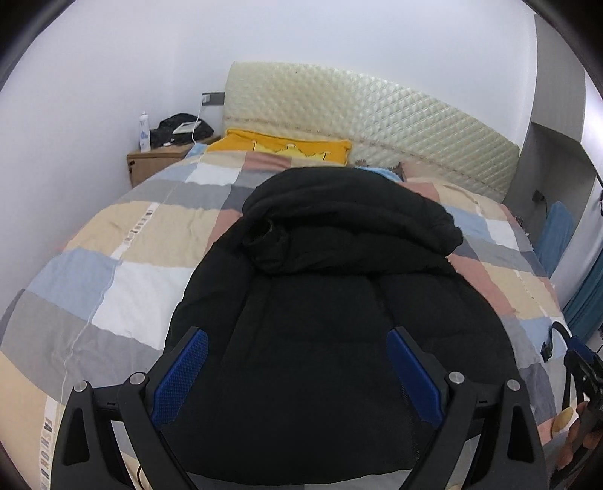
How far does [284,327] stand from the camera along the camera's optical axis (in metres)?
0.27

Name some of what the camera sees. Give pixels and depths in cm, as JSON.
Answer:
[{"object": "yellow pillow", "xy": [286, 147], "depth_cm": 90.3}, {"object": "black puffer jacket", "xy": [339, 301], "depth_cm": 32.4}, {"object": "quilted headboard", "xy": [377, 113], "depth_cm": 92.7}, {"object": "checked bedspread", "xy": [132, 241], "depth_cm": 41.9}, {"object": "wooden nightstand", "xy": [158, 162], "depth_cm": 92.4}]

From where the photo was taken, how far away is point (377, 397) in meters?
0.22

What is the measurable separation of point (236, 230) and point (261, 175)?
1.579 ft

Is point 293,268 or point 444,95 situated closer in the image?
point 293,268

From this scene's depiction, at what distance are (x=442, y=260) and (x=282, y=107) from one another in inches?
40.46

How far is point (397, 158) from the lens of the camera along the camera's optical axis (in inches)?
40.73

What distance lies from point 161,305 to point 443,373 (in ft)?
1.21

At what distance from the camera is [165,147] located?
958 millimetres

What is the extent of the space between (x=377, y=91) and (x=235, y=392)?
4.128 feet

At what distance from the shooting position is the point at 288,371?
0.22m

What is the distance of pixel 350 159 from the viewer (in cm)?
108.7

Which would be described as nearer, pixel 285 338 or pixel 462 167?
pixel 285 338

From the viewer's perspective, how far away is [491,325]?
0.31 metres

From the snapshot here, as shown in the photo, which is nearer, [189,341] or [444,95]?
[189,341]

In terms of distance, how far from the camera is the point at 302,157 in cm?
82.5

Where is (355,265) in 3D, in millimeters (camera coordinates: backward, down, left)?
(-370, 3, -92)

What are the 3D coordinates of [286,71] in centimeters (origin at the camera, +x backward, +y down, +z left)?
(-86.0, -95.1, 6.2)
